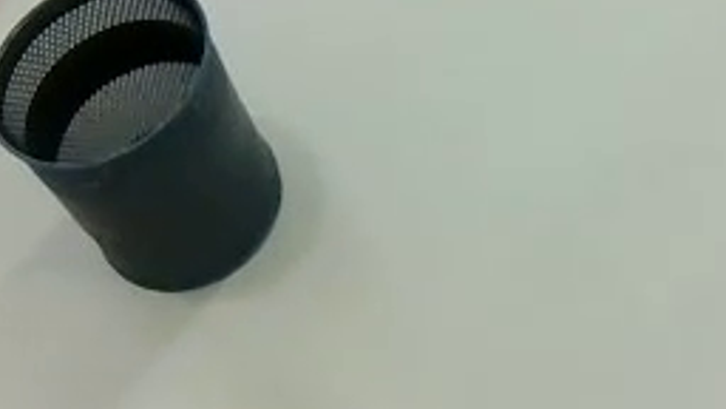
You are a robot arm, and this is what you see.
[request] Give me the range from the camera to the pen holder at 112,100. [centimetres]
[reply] ~39.6 centimetres
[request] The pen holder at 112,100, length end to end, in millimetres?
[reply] ~124 millimetres
